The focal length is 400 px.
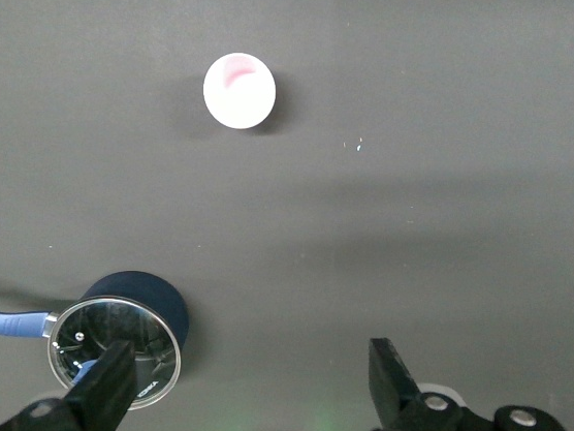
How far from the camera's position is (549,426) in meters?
0.10

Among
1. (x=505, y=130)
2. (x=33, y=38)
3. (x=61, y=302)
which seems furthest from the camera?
(x=61, y=302)

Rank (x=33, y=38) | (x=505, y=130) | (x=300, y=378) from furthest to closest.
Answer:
(x=300, y=378), (x=505, y=130), (x=33, y=38)

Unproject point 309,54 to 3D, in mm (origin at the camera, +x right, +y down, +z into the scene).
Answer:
(26, -194, 481)

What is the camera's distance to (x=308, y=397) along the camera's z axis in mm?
638

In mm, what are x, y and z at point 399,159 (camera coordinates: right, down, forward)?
(145, -73, 523)

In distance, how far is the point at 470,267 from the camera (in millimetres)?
574

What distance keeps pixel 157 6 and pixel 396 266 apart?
454mm

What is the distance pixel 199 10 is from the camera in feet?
1.52

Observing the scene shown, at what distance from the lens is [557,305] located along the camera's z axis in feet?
1.96

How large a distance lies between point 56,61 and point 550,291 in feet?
2.43

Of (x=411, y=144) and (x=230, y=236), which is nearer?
(x=411, y=144)

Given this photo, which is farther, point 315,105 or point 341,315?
point 341,315

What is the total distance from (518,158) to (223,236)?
405mm

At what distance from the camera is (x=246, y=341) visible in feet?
1.98

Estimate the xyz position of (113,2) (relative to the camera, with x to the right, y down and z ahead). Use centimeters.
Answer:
(-20.3, -24.8, 45.8)

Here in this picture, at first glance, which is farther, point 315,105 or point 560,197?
point 560,197

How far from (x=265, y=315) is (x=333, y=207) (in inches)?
7.54

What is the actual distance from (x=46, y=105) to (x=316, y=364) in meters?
0.52

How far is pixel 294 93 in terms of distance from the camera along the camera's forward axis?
1.624 ft

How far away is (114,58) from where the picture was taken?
47.7 cm

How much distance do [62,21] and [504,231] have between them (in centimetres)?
62.7

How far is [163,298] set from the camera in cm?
54.0
